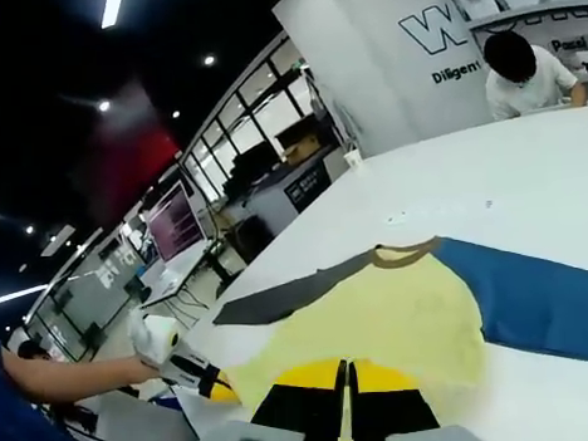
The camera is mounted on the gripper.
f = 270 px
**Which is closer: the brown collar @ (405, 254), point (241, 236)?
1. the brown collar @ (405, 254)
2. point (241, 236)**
1.

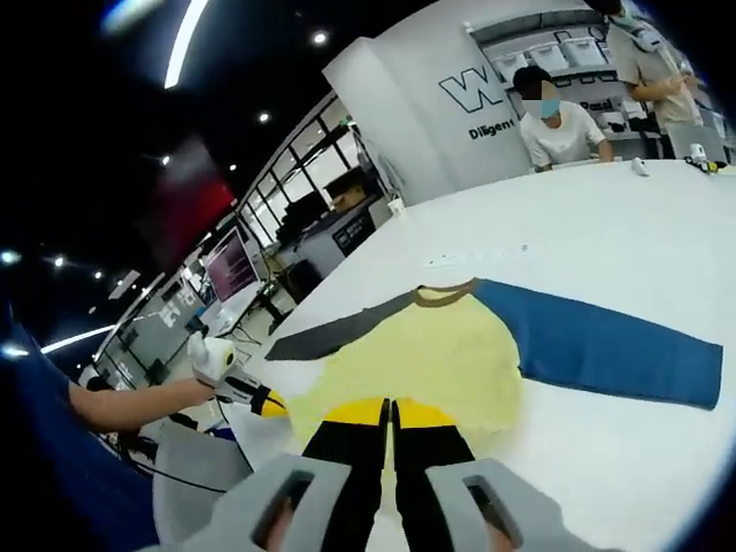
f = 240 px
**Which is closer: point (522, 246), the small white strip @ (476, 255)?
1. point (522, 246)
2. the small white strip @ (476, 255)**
1.

